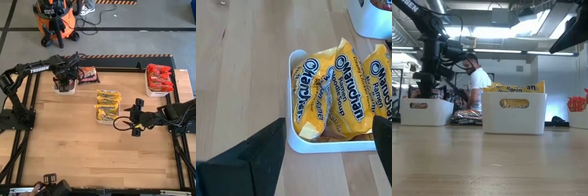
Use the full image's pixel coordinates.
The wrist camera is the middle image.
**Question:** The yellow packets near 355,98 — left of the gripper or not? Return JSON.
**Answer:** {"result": false}

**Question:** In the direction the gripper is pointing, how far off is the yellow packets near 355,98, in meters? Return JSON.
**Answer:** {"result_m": 0.111}

